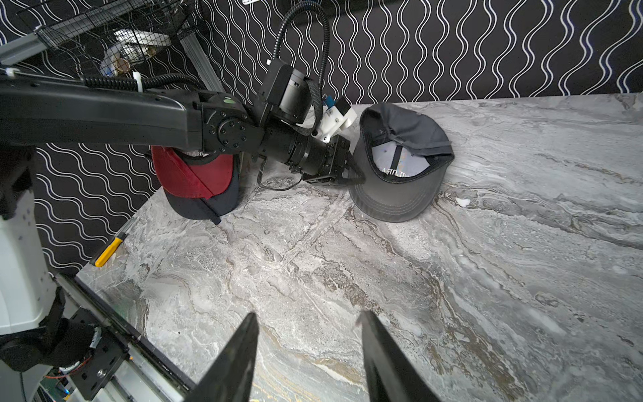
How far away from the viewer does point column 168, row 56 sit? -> About 76.4 cm from the camera.
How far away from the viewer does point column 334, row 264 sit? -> About 39.0 cm from the camera.
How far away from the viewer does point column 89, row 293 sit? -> About 50.7 cm from the camera.
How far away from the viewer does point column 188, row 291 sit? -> About 43.8 cm from the camera.
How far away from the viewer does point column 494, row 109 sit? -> About 51.9 cm from the camera.
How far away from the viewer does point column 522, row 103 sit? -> About 50.9 cm from the camera.
